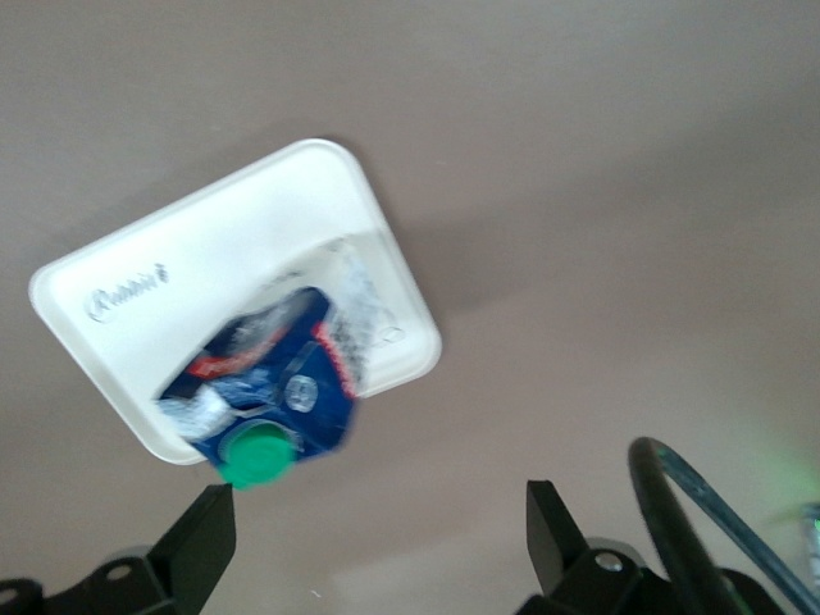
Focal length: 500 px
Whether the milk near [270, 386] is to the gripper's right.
nope
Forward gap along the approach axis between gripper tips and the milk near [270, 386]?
around 6.2 centimetres
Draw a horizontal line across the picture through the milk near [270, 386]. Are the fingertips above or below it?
below
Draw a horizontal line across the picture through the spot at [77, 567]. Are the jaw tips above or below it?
above
